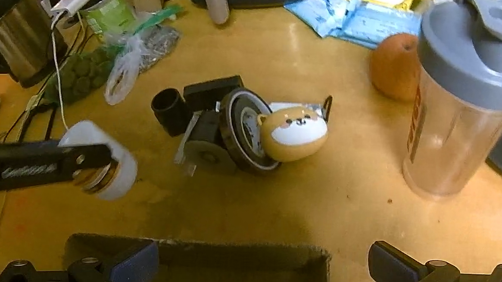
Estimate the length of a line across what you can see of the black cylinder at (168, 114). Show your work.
Real span ≈ 4.0 cm
Edges: (158, 121), (186, 103)
Span in the image = √((186 − 158)² + (121 − 103)²) = 33 px
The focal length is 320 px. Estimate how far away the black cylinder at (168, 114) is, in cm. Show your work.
Depth = focal length × real span / span in the image = 320 × 4.0 / 33 = 38.8 cm
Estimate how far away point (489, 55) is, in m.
0.136
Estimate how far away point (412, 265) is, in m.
0.096
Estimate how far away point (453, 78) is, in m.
0.159
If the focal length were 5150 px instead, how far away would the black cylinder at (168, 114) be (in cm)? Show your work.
Depth = focal length × real span / span in the image = 5150 × 4.0 / 33 = 624.2 cm
